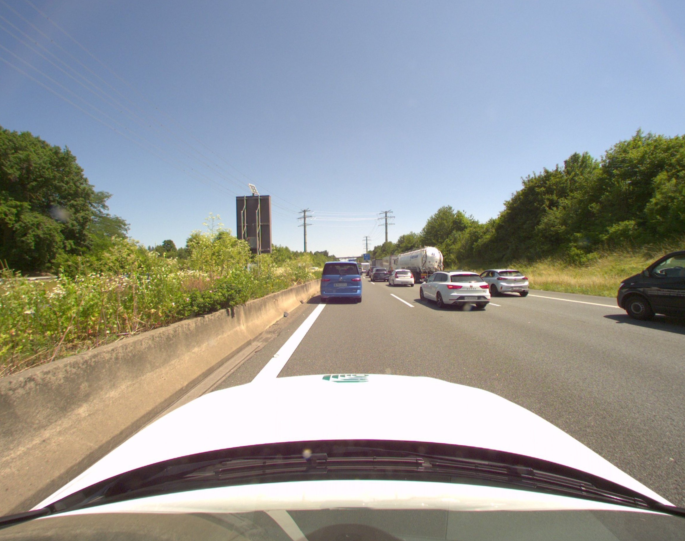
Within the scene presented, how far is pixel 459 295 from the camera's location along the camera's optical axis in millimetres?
10002

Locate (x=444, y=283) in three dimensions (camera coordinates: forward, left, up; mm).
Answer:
(10820, -3868, -470)

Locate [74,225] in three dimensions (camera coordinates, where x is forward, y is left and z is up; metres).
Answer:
(41.55, 39.13, 6.58)

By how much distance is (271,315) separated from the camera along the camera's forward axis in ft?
27.0

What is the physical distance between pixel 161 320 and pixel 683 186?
30467mm

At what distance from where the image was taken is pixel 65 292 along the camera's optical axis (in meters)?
3.65

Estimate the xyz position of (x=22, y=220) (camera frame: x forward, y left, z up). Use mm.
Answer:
(31453, 35465, 5475)

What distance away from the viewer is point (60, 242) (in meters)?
37.8

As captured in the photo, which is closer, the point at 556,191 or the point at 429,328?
the point at 429,328

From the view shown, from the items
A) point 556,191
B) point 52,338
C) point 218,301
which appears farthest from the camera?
point 556,191

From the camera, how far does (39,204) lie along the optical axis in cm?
3952

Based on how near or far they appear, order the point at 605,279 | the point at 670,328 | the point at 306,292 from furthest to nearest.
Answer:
the point at 605,279 → the point at 306,292 → the point at 670,328

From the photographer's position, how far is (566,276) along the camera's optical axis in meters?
19.7

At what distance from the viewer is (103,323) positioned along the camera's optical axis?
11.3 ft

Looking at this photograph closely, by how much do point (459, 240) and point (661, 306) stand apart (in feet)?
174

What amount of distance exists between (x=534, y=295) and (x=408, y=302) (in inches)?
291

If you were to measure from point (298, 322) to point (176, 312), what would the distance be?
4.44 meters

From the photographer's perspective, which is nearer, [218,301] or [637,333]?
[218,301]

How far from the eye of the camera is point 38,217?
34.3 m

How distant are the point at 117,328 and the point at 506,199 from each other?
143 ft

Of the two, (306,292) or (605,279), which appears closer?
(306,292)

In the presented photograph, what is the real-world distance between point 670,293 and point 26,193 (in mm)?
53785

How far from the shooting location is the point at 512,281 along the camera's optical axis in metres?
14.7
